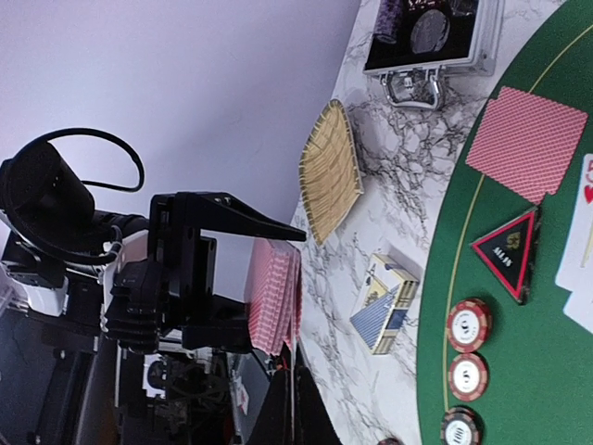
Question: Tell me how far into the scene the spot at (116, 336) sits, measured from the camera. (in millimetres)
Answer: 120 millimetres

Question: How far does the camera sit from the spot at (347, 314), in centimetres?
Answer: 40 centimetres

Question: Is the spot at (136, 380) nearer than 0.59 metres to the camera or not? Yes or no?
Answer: no

